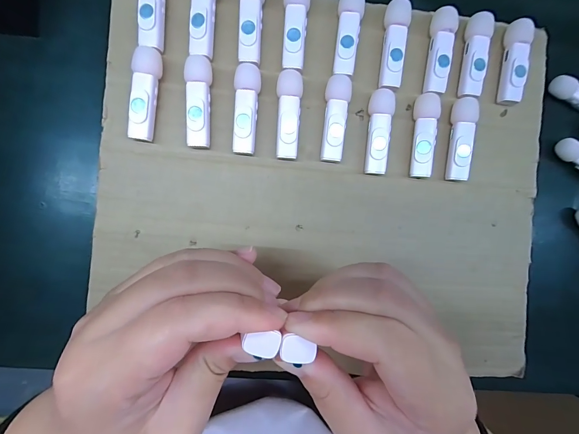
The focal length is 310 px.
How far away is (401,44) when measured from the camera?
0.234m

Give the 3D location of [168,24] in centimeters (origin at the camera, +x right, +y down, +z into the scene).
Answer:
(-9.0, -14.3, 22.9)

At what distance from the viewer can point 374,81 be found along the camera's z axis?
0.245m

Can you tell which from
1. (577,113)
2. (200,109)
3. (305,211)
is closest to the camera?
(200,109)

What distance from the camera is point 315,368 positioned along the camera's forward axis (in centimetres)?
13.7

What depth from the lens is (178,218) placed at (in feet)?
0.762

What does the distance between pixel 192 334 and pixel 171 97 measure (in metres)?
0.188

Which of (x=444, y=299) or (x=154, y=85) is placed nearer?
(x=154, y=85)

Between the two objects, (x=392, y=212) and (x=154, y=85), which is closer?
(x=154, y=85)

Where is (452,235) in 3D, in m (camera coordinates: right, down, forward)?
(0.135, 0.015, 0.254)

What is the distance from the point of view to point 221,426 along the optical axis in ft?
0.710

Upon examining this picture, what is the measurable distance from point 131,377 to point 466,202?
260 mm

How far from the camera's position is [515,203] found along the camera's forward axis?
261 millimetres

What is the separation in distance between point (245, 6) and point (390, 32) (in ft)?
0.359

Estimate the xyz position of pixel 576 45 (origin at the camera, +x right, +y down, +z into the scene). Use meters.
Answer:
(0.295, -0.176, 0.316)

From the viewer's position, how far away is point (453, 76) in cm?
25.6

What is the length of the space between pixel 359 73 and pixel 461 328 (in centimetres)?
22.3

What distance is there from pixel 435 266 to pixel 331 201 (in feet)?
0.332

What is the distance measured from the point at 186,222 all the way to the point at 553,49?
413 millimetres

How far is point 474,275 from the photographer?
25.7cm

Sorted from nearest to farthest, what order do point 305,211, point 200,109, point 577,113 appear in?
point 200,109, point 305,211, point 577,113

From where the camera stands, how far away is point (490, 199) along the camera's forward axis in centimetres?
25.9
